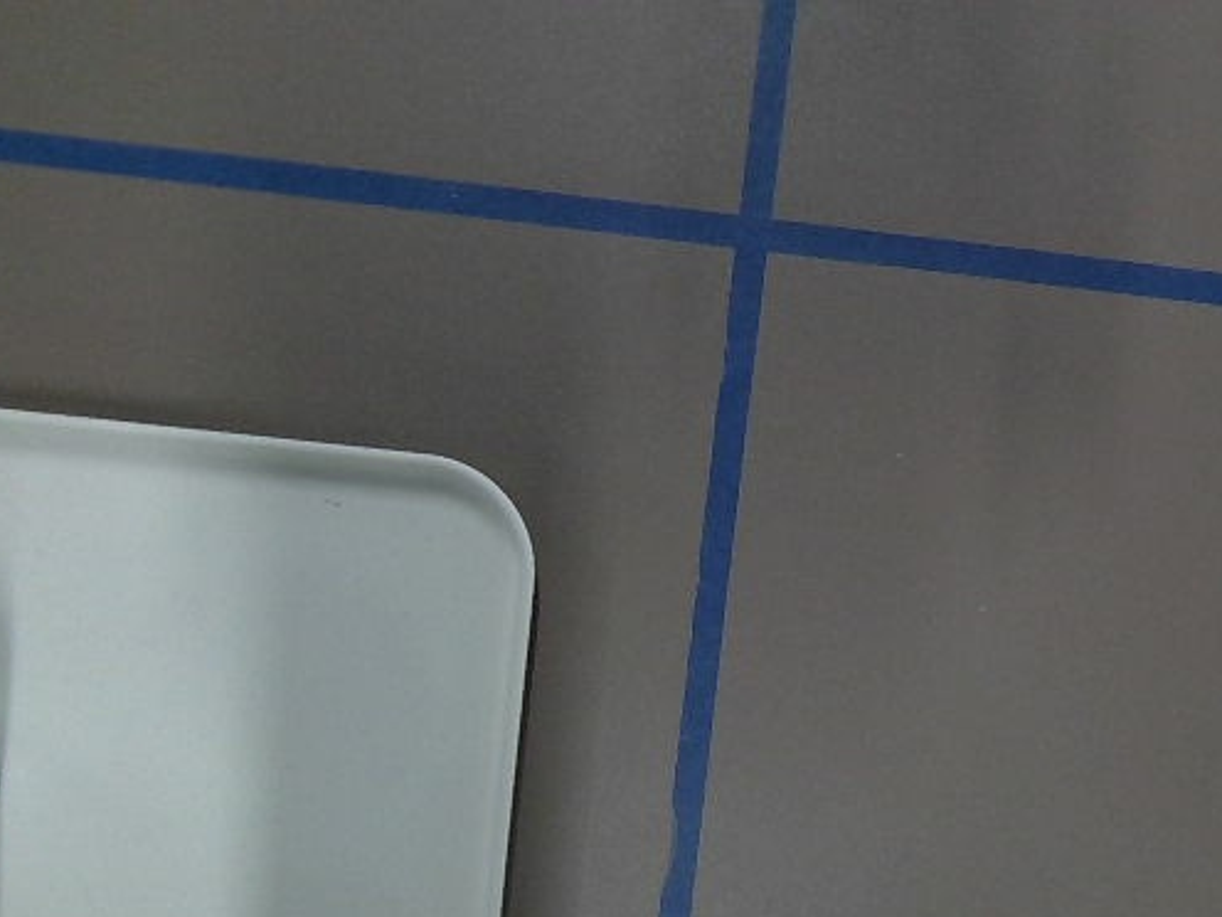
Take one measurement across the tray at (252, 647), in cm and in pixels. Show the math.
Actual size ~ 15.9 cm
Edges: (1, 775), (509, 823)
Apparent size = sqrt((509 - 1)**2 + (823 - 775)**2) = 510 px
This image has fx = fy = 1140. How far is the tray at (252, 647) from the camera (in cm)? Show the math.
Distance from the camera = focal length * actual size / apparent size = 1140 * 15.9 / 510 = 35.5 cm
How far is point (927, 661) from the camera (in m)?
0.364
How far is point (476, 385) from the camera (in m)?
0.356
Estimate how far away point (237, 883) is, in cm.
35.8
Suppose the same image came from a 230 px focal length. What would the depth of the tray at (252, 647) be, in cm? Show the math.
Distance from the camera = focal length * actual size / apparent size = 230 * 15.9 / 510 = 7.2 cm
